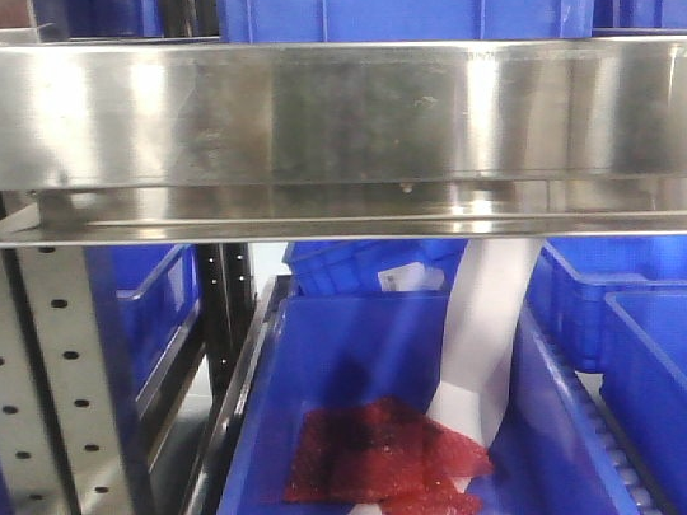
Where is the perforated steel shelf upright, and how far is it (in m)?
(42, 314), 0.495 m
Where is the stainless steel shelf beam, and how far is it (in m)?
(178, 140), 0.306 m
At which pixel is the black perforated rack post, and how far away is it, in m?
(227, 270), 1.245 m
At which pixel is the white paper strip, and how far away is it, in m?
(487, 288), 0.893 m
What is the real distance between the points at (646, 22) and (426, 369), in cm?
55.5
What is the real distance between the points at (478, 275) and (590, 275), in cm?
62.7
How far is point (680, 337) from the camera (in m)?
0.957
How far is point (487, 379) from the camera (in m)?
0.894
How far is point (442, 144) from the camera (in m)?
0.308
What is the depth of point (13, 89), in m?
0.300
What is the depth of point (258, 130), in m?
0.305
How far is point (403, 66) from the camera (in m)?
0.299
